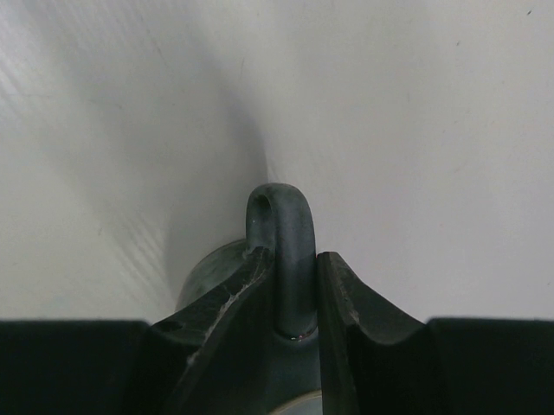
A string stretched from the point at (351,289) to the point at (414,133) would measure 14 cm.
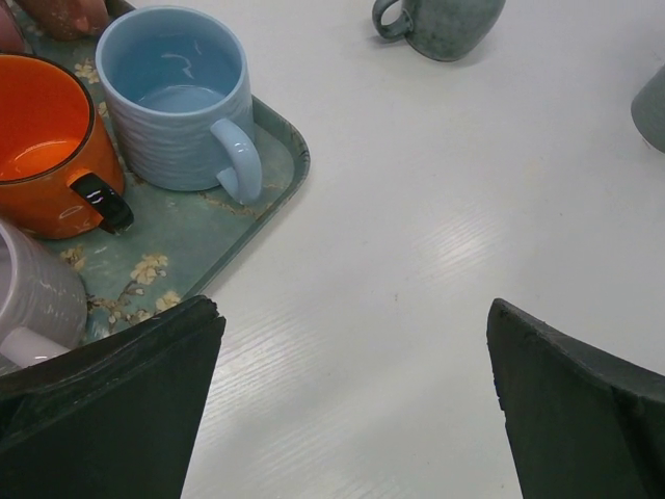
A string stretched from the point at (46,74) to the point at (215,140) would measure 10 cm.
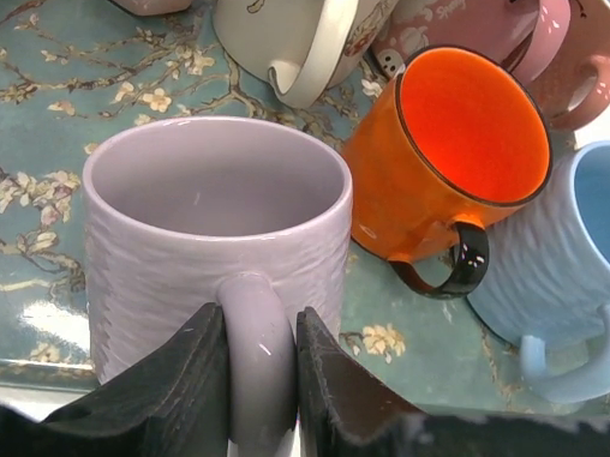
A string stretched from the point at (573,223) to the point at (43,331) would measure 25 cm.
